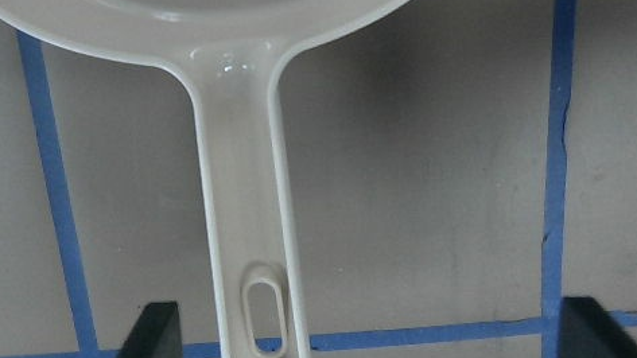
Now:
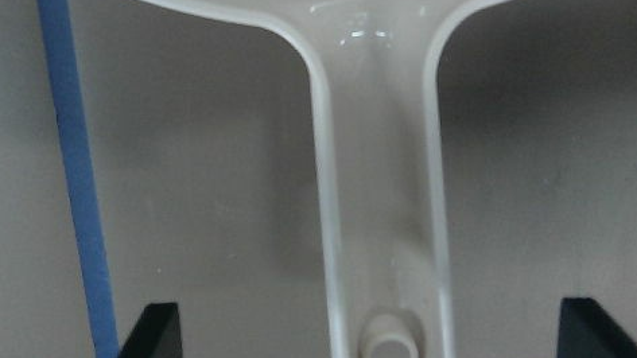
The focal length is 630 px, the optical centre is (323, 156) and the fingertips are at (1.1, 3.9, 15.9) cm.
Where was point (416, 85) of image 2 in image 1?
[264, 104]
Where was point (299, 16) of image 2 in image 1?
[182, 59]
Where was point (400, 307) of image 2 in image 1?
[270, 260]
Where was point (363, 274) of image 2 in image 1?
[242, 237]
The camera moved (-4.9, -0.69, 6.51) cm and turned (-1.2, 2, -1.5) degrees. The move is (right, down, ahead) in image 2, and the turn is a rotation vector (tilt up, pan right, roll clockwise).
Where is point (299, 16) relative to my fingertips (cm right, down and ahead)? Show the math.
Match in image 1: (182, 59)
Lens distortion: small
Without the rotation = (182, 59) rotated by (1.2, -2, 1.5) degrees = (161, 41)
Disparity in x = 161 − 299 = -138 px
Pixels from centre = 161 − 323 = -162 px
Depth = (focal length × move right − pixels from centre × move ahead) ÷ disparity = (630 × (-4.9) − (-162) × 6.51) ÷ (-138) = (-3087 − (-1054.62)) ÷ (-138) = -2032.38 ÷ (-138) = 14.7 cm
Right of the camera = (x − centre x) × depth ÷ focal length = (299 − 323) × 14.7 ÷ 630 = -0.6 cm
Down from the camera = (y − centre y) × depth ÷ focal length = (16 − 156) × 14.7 ÷ 630 = -3.3 cm
Offset = (right, down, depth) − fingertips = (-0.6, -3.3, 14.7) − (1.1, 3.9, 15.9) = (-1.7, -7.2, -1.2) cm
If I closed now, would that point be between the fingertips? no
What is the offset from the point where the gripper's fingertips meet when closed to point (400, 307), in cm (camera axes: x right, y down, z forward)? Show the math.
Match in image 1: (270, 260)
Lens distortion: small
Without the rotation = (270, 260) rotated by (1.2, -2, 1.5) degrees = (245, 245)
Disparity in x = 245 − 400 = -155 px
Pixels from centre = 245 − 323 = -78 px
Depth = (focal length × move right − pixels from centre × move ahead) ÷ disparity = (630 × (-4.9) − (-78) × 6.51) ÷ (-155) = (-3087 − (-507.78)) ÷ (-155) = -2579.22 ÷ (-155) = 16.6 cm
Right of the camera = (x − centre x) × depth ÷ focal length = (400 − 323) × 16.6 ÷ 630 = 2.0 cm
Down from the camera = (y − centre y) × depth ÷ focal length = (307 − 156) × 16.6 ÷ 630 = 4.0 cm
Offset = (right, down, depth) − fingertips = (2.0, 4.0, 16.6) − (1.1, 3.9, 15.9) = (0.9, 0.1, 0.7) cm
If I closed now, would that point be between the fingertips? maybe
